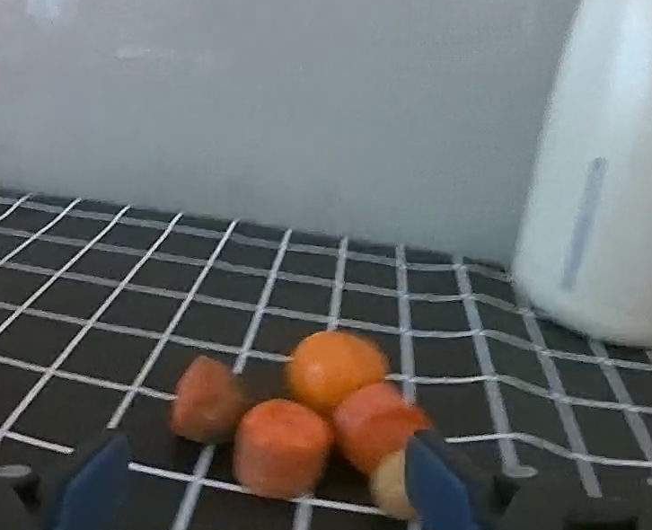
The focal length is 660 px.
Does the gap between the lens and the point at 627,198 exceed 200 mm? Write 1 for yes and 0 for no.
1

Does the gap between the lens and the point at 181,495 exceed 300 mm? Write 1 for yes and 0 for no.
0

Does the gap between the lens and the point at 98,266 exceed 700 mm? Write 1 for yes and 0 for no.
0

